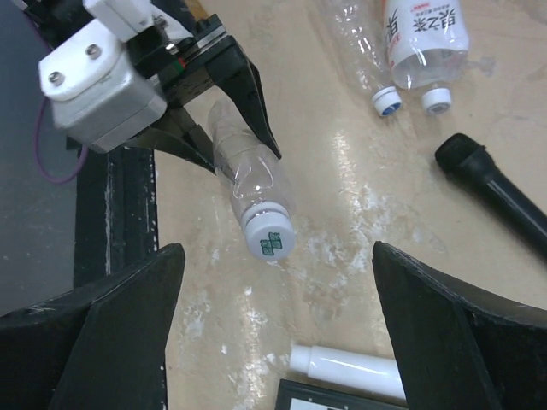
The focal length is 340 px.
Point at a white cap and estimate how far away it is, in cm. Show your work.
Location: (436, 100)
Edge pixels: (422, 103), (450, 99)
Span in the image = √((450 − 422)² + (103 − 99)²) = 28 px
Actual span ≈ 3.0 cm
Depth = focal length × actual span ÷ span in the image = 340 × 3.0 ÷ 28 = 36.4 cm
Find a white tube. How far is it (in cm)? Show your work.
Location: (374, 375)
Edge pixels: (346, 385), (353, 353)
Span in the image = √((353 − 346)² + (385 − 353)²) = 33 px
Actual span ≈ 3.1 cm
Depth = focal length × actual span ÷ span in the image = 340 × 3.1 ÷ 33 = 31.9 cm
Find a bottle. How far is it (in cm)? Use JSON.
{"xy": [249, 170], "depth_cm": 22.6}
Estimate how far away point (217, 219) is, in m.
0.42
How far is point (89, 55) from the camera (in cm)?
13.5
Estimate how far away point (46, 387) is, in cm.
6.5
